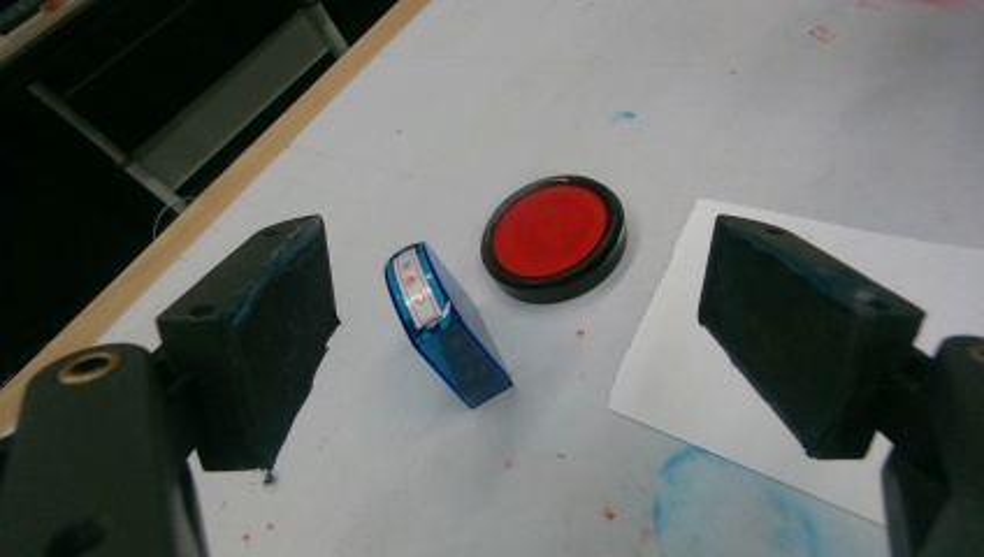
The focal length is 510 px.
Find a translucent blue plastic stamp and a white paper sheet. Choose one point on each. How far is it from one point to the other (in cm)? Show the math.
Translucent blue plastic stamp: pixel (435, 307), depth: about 17.6 cm
White paper sheet: pixel (681, 391), depth: about 18.4 cm
Difference across the image: about 9.4 cm
Depth difference = 18.4 - 17.6 = 0.8 cm
Straight-line distance = sqrt(difference across the image^2 + depth difference^2) = sqrt(9.4^2 + 0.8^2) = 9.4 cm
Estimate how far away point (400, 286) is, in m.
0.185
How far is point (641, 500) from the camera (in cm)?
16.9
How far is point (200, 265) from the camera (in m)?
0.357
